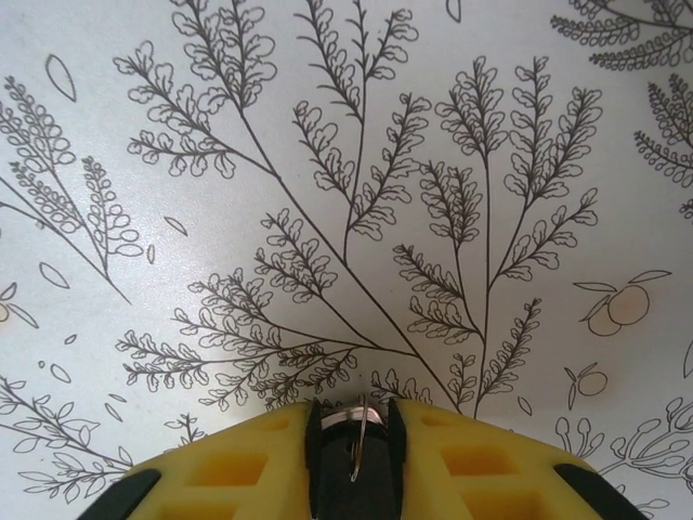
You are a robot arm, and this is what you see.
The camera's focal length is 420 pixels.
**Question:** Is the black-headed key at (354,455) located more distant from the camera compared to the point at (282,472)? Reply YES or NO.
**Answer:** YES

**Question:** From the camera's point of view, is the point at (179,242) more than 18 cm away? Reply YES or NO.
**Answer:** NO

**Question:** From the camera, how far is the point at (455,315) (centimetres)? No need to be exact.
**Answer:** 9

**Question:** Depth of the point at (46,446) from the viewer (centimetres)? No need to be exact.
**Answer:** 10

**Question:** Depth estimate for the point at (35,375), please. I need it in centimetres. No need to be exact.
**Answer:** 9

**Question:** Compute the depth of the point at (285,300) in camera coordinates. I need it in centimetres. No need to be exact.
**Answer:** 9

**Question:** The point at (282,472) from the black-headed key at (354,455), distance (centimetres)? No need to be exact.
**Answer:** 4

